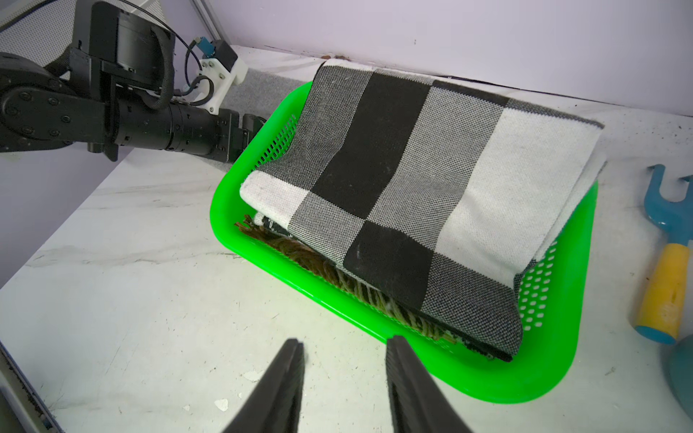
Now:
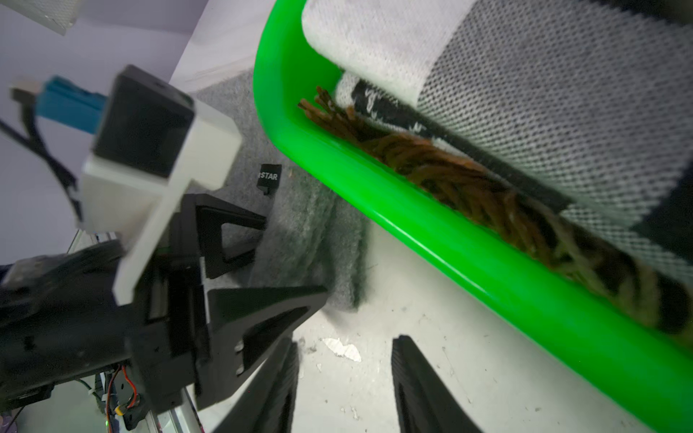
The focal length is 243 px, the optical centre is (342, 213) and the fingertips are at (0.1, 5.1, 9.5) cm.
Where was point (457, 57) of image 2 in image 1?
[299, 215]
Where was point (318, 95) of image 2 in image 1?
[245, 219]
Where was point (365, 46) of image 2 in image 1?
[267, 206]
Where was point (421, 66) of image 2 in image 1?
[288, 216]
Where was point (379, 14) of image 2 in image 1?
[273, 195]
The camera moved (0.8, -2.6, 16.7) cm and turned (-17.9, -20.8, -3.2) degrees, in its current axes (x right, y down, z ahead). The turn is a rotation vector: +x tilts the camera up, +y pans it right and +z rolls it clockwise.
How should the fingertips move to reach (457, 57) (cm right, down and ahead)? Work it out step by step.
Match in image 1: (299, 215)
Lens distortion: small, but non-square pixels can throw off triangulation
Depth ≈ 9.7 cm
Right of the camera ≈ 4.6 cm
Down from the camera ≈ -5.9 cm
From the fingertips = (right, down, depth) - fingertips = (4.6, -5.9, 9.7) - (0.1, 5.1, 9.5) = (4.5, -11.0, 0.2) cm
Would the fingertips close on that exact spot? no
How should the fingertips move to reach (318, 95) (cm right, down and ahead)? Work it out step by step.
Match in image 1: (245, 219)
Lens distortion: small, but non-square pixels can throw off triangulation
Depth ≈ 15.7 cm
Right of the camera ≈ -1.6 cm
Down from the camera ≈ -7.1 cm
From the fingertips = (right, down, depth) - fingertips = (-1.6, -7.1, 15.7) - (0.1, 5.1, 9.5) = (-1.7, -12.2, 6.2) cm
Would the fingertips close on that exact spot? no
